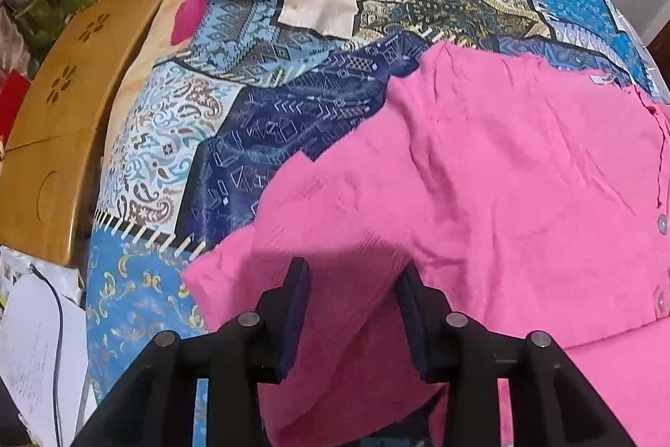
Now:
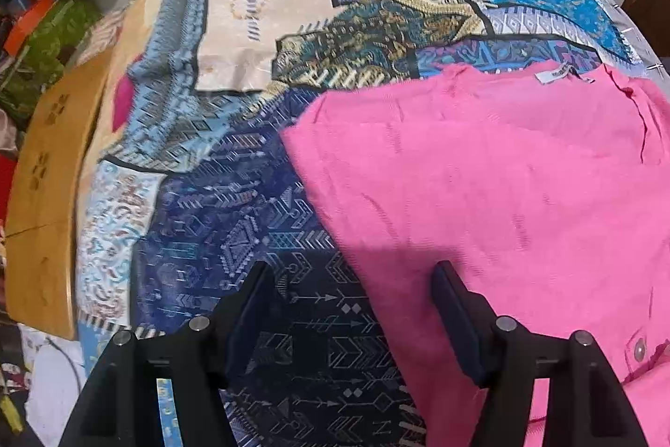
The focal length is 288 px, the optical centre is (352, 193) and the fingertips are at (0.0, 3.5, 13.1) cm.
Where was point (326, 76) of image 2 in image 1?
[430, 33]
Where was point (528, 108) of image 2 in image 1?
[584, 97]
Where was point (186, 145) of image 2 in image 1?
[266, 65]
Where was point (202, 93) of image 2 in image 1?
[284, 26]
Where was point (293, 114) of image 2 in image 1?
[405, 53]
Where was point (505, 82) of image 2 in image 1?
[569, 75]
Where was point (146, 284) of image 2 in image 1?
[210, 188]
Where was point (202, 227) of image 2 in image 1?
[296, 134]
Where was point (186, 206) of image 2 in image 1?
[283, 109]
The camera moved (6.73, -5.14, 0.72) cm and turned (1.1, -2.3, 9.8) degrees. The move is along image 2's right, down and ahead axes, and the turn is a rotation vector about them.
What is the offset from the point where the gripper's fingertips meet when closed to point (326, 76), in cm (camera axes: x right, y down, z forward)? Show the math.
Same point in image 1: (430, 33)
Lens distortion: too large to triangulate
Depth by eye ~ 19.5 cm
Right of the camera ~ -1.9 cm
Down from the camera ~ -8.5 cm
From the fingertips = (right, down, depth) - fingertips = (-1.9, -8.5, 19.5) - (0.0, 3.5, 13.1) = (-1.9, -12.0, 6.4) cm
Would closing now pinch that exact spot? no
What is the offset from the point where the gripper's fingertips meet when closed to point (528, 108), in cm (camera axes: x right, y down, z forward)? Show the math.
Same point in image 1: (584, 97)
Lens distortion: too large to triangulate
Depth by eye ~ 13.9 cm
Right of the camera ~ 10.2 cm
Down from the camera ~ -5.0 cm
From the fingertips = (right, down, depth) - fingertips = (10.2, -5.0, 13.9) - (0.0, 3.5, 13.1) = (10.2, -8.5, 0.8) cm
Would closing now pinch that exact spot? no
